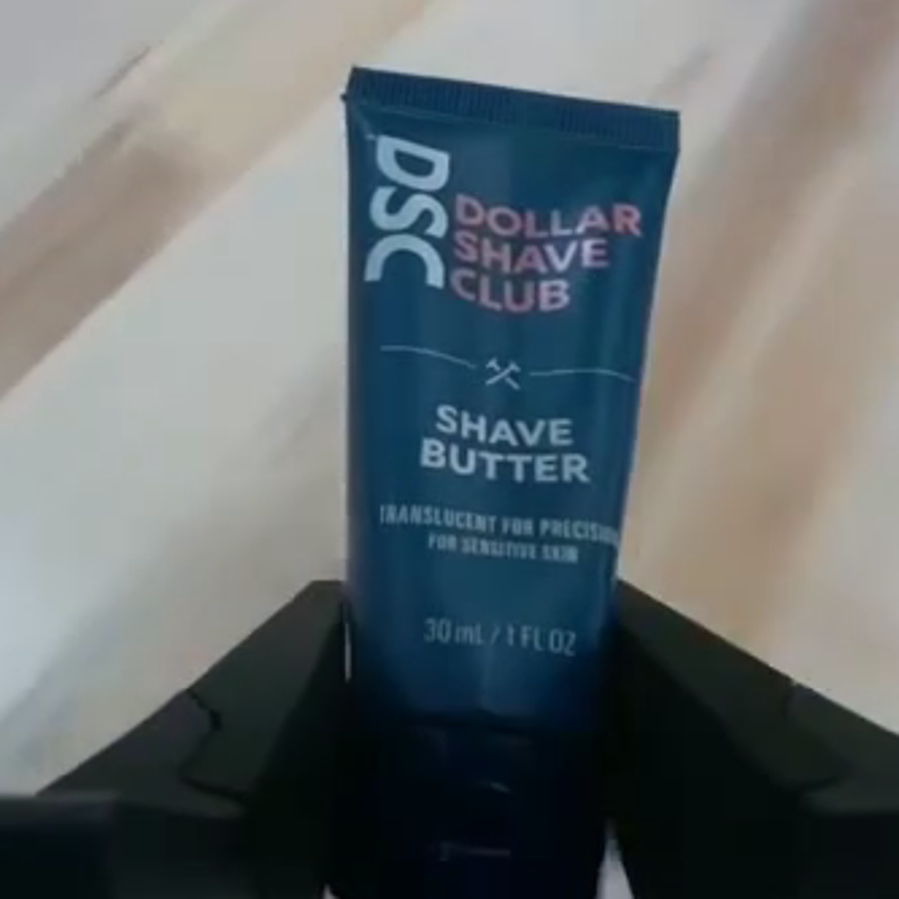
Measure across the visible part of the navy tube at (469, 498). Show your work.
Physical size ~ 2.7 cm
Edges: (349, 494), (621, 504)
Apparent size = sqrt((621 - 349)**2 + (504 - 494)**2) = 272 px
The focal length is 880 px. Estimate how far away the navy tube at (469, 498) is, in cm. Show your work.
Depth = focal length * physical size / apparent size = 880 * 2.7 / 272 = 8.7 cm
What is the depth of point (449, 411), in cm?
8.3
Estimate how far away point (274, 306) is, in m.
0.205
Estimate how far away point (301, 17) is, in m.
0.238
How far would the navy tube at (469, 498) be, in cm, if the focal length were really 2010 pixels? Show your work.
Depth = focal length * physical size / apparent size = 2010 * 2.7 / 272 = 20.0 cm
